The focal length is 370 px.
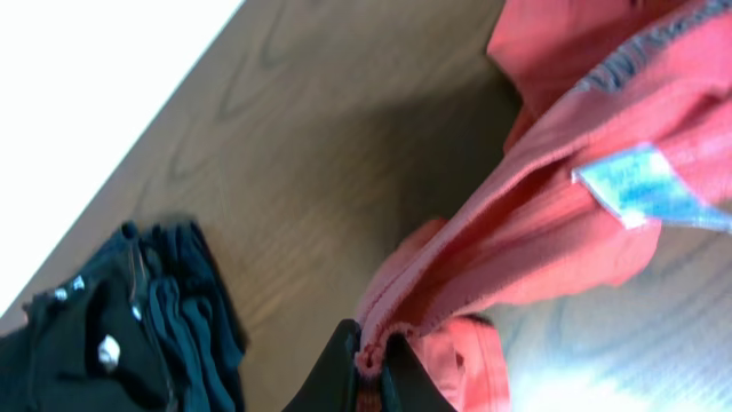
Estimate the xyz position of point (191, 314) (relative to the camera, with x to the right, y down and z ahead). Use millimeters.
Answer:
(-192, 116, 399)

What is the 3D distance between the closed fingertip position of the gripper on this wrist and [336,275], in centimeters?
31.8

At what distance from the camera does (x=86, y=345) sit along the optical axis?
1.255 ft

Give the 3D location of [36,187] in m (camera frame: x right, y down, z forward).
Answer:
(-0.455, -0.026, 0.502)

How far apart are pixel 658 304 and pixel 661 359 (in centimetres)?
4.4

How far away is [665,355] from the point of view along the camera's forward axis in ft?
0.980

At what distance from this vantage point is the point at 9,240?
531 mm

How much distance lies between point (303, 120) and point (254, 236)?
15.3cm

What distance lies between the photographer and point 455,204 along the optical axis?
37.5 cm

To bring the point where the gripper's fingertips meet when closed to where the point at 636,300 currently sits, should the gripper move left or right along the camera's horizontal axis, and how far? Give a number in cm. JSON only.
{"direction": "right", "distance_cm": 22.7}

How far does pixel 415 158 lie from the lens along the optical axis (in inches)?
15.62

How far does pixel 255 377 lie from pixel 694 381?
0.413 meters

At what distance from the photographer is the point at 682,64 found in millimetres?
190

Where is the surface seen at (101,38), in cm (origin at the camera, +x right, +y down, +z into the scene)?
(-31.7, -19.9, 43.5)

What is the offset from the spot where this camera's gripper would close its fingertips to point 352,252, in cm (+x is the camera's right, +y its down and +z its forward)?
(-1.7, 1.6, 31.1)

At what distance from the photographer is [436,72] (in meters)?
0.403

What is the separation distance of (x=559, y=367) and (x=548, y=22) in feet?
1.042

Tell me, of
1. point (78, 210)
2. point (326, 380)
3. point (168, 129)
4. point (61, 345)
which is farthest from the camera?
point (78, 210)

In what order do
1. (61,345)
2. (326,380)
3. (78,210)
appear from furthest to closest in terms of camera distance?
(78,210) > (61,345) > (326,380)

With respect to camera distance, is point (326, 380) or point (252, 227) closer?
point (326, 380)

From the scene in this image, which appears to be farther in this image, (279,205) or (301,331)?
(279,205)

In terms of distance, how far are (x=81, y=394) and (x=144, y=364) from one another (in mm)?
61

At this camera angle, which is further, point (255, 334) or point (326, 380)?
point (255, 334)

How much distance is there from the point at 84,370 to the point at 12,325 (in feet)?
1.170

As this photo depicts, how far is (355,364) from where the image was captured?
2.83 inches

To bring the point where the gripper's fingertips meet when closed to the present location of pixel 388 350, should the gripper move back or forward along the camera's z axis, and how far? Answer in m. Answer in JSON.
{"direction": "back", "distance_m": 0.021}

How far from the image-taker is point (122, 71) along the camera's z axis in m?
0.478
